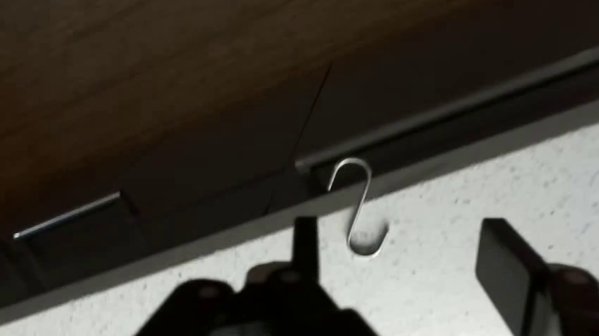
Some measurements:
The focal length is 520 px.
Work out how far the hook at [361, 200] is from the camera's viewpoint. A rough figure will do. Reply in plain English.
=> Approximately 34 cm.
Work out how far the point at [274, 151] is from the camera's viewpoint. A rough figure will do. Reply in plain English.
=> Approximately 61 cm.
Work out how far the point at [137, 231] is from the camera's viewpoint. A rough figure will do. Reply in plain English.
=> Approximately 59 cm.
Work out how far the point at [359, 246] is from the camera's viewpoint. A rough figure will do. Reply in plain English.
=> Approximately 36 cm.
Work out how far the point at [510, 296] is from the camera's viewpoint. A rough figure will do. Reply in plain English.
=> Approximately 15 cm.
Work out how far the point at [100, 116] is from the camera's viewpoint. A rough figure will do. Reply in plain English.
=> Approximately 130 cm.
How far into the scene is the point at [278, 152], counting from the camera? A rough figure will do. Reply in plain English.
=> 60 cm from the camera.
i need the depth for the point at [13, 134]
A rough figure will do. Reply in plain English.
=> Close to 135 cm.
